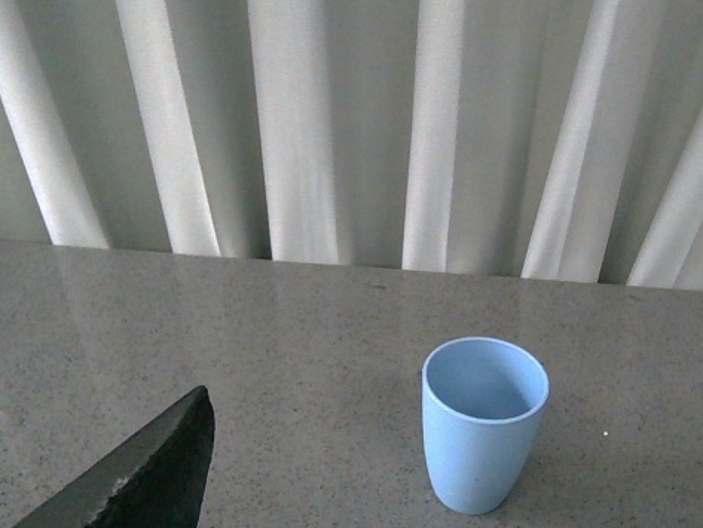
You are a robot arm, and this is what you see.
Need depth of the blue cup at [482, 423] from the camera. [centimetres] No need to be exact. 33
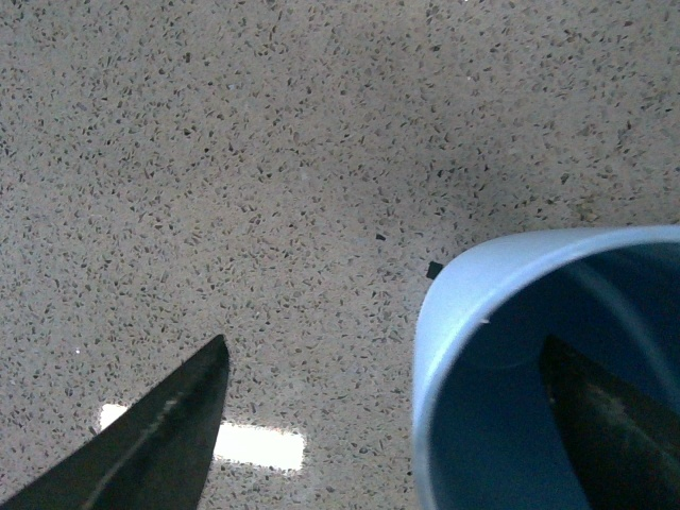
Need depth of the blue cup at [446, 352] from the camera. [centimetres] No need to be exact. 7
